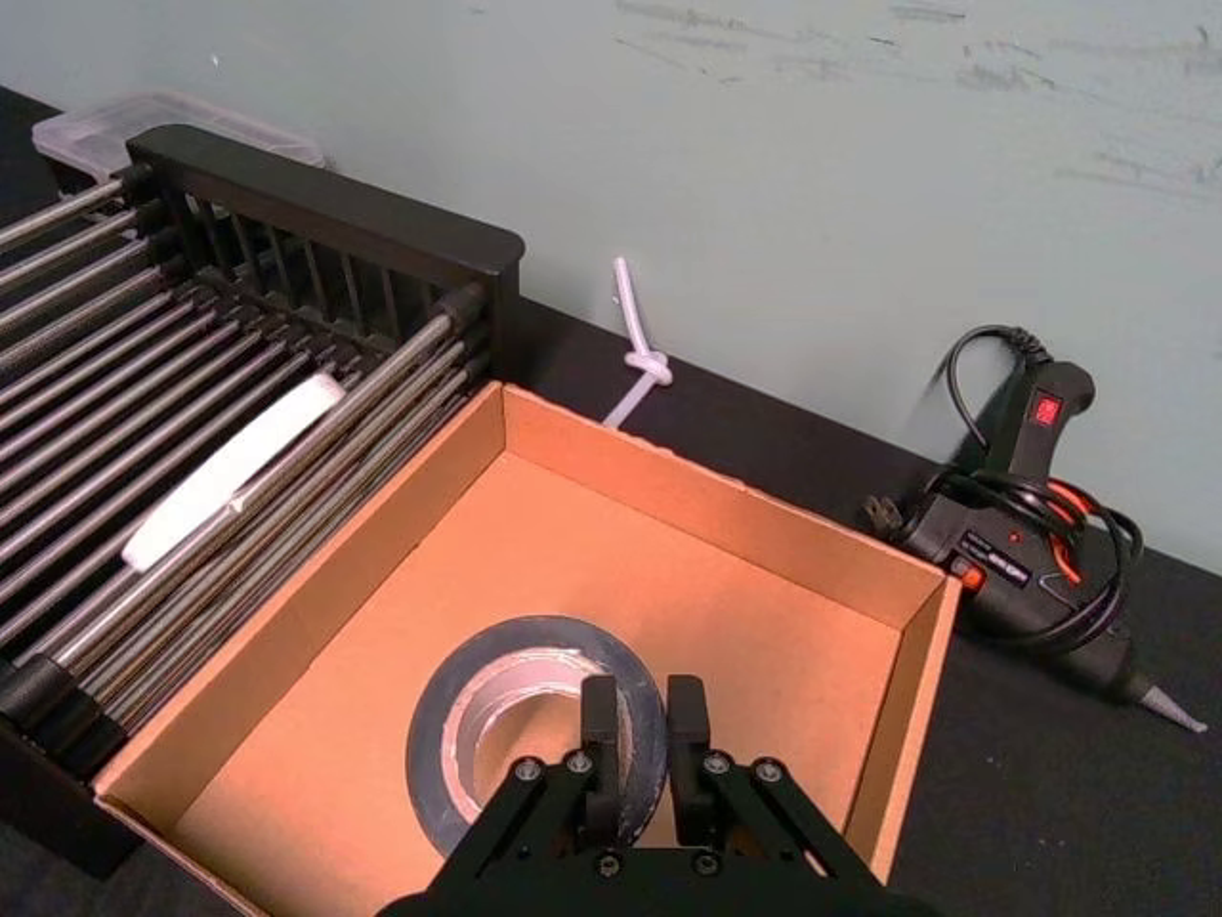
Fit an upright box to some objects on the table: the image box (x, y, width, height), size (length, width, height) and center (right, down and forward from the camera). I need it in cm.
1. black glue gun: [865, 325, 340, 407], [14.7, 8.5, 6.7], [15.5, 2.9, 28.5] cm

